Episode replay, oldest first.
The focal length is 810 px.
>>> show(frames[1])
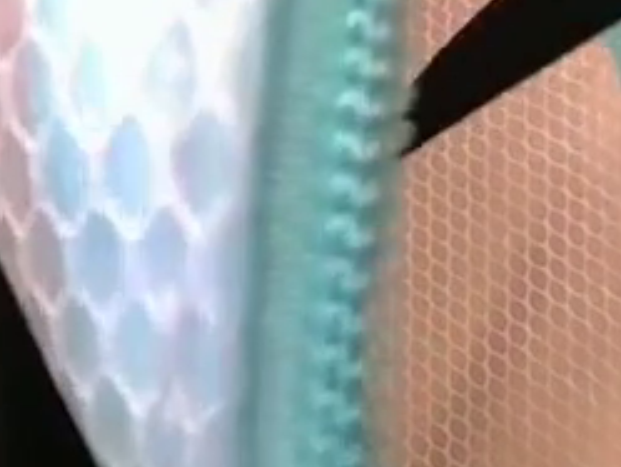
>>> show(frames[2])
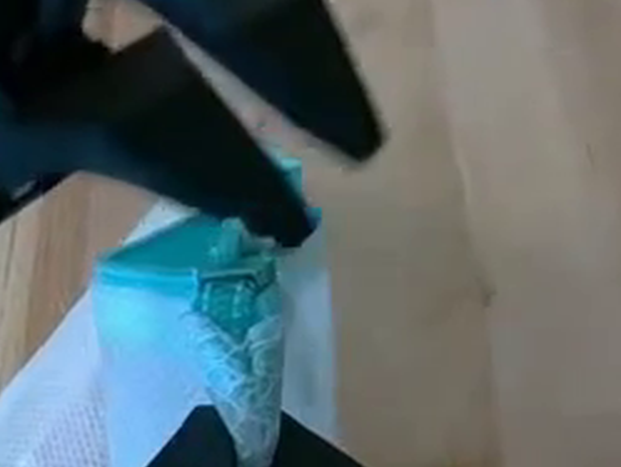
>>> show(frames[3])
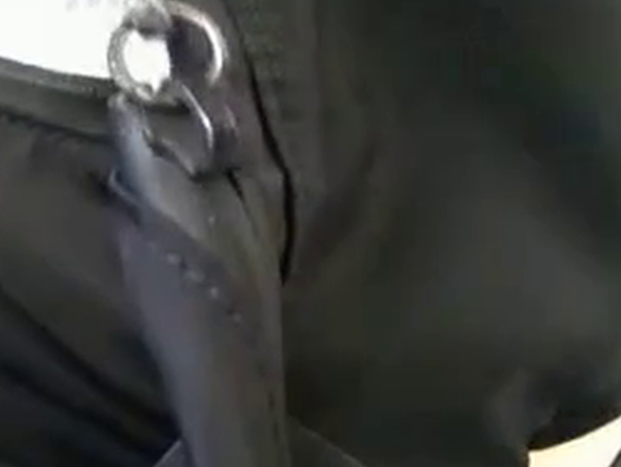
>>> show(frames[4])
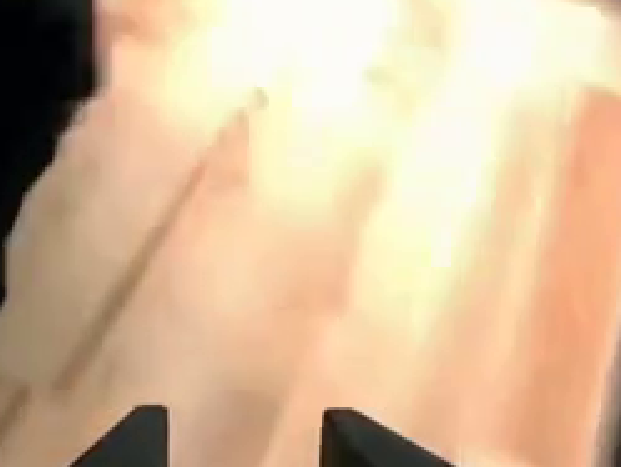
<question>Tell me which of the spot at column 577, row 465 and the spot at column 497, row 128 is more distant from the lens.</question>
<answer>spot at column 497, row 128</answer>
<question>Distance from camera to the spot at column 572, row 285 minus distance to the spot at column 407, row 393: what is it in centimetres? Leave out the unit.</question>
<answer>6</answer>
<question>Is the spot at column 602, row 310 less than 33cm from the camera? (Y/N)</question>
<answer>N</answer>
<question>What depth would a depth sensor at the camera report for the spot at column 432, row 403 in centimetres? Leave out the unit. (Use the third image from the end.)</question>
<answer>31</answer>
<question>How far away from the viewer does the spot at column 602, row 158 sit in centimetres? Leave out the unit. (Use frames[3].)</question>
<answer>18</answer>
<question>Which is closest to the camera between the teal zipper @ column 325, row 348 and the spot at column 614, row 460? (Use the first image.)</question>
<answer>teal zipper @ column 325, row 348</answer>
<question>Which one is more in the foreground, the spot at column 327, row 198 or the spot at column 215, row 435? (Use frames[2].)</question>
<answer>spot at column 215, row 435</answer>
